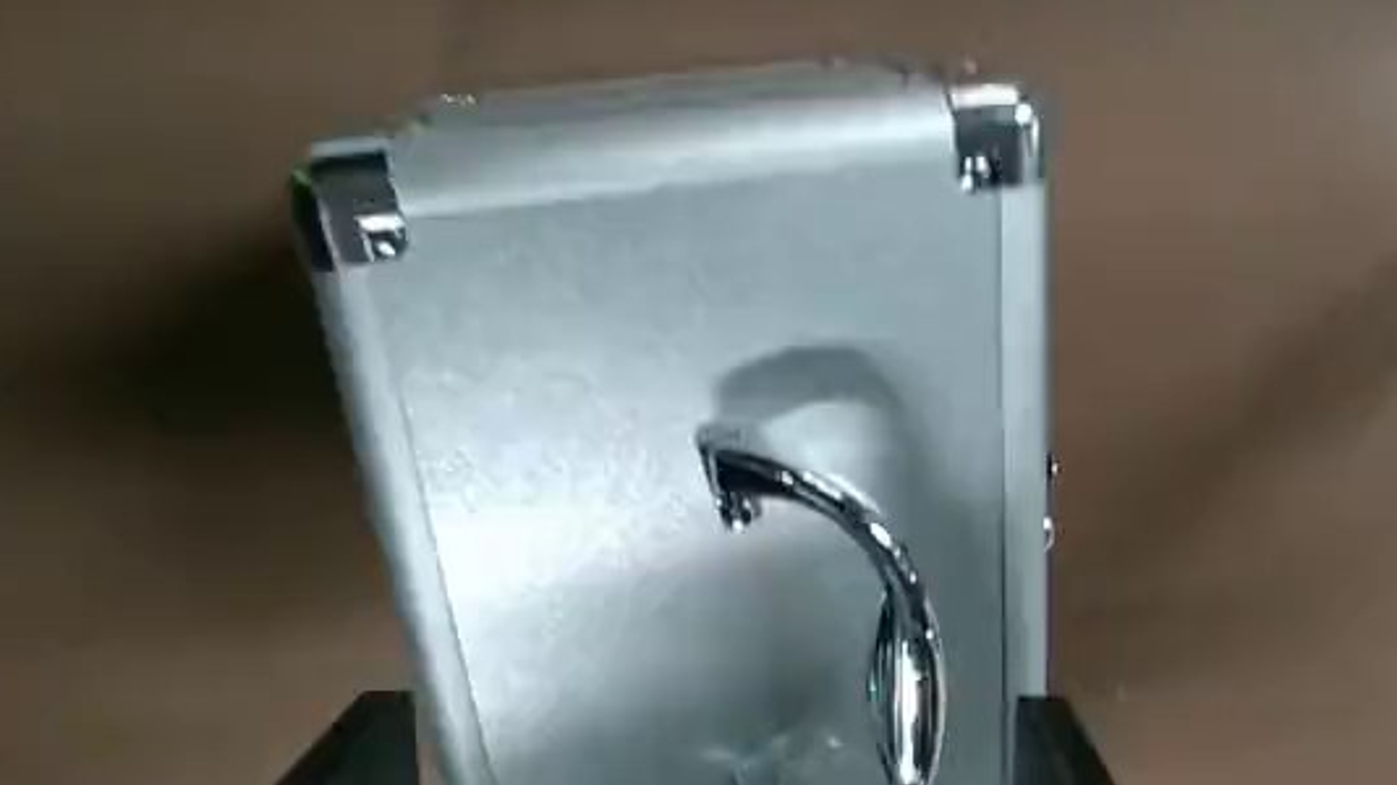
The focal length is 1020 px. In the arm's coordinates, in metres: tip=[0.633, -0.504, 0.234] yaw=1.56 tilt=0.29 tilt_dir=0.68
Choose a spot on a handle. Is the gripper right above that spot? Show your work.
Handle: pixel (911, 699)
Where the gripper would land: (680, 492)
Error right in the picture ≈ 0.049 m
Error up in the picture ≈ -0.046 m
Picture right, in the arm's axes = (cos(yaw), sin(yaw)) = (cos(1.56), sin(1.56)) = (0.011, 1.000)
Picture up, in the arm's axes = (-sin(yaw), cos(yaw)) = (-1.000, 0.011)
Move = error right × picture right + error up × picture up = 0.049 × (0.011, 1.000) + (-0.046) × (-1.000, 0.011) = (0.047, 0.048) m
Goal = tip + move = (0.633, -0.504) + (0.047, 0.048) = (0.680, -0.456) m
Length of the move = √(0.047² + 0.048²) = 0.067 m
Lined up (within 0.02 m)? 0.067 ≥ 0.02, so no
